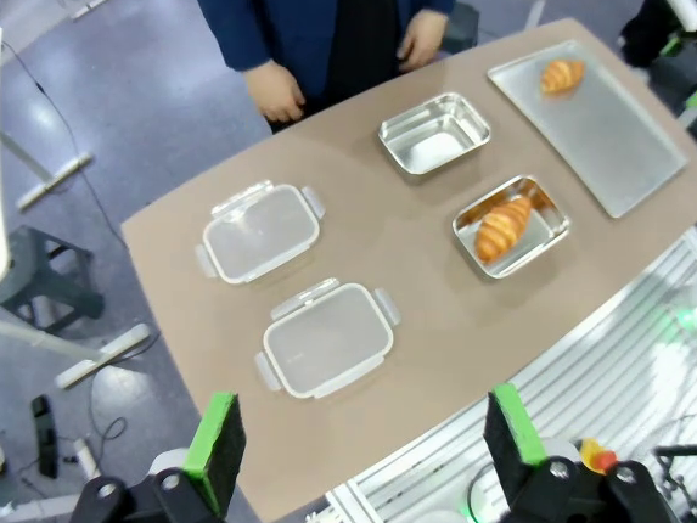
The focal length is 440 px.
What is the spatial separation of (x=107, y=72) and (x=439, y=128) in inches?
87.08

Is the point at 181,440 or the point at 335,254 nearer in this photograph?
the point at 335,254

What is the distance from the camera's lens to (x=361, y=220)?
0.753 m

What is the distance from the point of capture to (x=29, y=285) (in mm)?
1222

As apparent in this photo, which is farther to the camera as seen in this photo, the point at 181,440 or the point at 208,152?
the point at 208,152

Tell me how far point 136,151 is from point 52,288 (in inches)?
33.33

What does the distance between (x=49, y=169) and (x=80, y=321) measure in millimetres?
904

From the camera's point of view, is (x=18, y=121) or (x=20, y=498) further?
(x=18, y=121)

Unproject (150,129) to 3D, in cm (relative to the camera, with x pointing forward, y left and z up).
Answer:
(194.4, 96.8, 64.7)

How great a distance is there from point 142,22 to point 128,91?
0.637 m

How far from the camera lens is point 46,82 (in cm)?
217.2

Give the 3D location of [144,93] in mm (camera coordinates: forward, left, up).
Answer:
(2040, 1076, 889)

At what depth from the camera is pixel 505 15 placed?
7.064 ft

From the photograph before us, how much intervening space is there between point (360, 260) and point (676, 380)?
742 millimetres

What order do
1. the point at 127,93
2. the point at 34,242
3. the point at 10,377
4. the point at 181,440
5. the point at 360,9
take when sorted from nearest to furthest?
the point at 360,9, the point at 34,242, the point at 181,440, the point at 10,377, the point at 127,93

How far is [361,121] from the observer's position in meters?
0.829

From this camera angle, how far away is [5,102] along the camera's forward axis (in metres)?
2.155

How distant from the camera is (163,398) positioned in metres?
1.504

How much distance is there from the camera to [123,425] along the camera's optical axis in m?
1.468

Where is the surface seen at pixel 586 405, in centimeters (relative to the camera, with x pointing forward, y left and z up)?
(75.2, -47.1, -28.3)

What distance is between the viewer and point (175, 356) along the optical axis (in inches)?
26.91

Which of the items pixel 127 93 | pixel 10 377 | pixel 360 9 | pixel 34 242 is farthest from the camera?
pixel 127 93

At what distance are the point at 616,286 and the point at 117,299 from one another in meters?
1.725
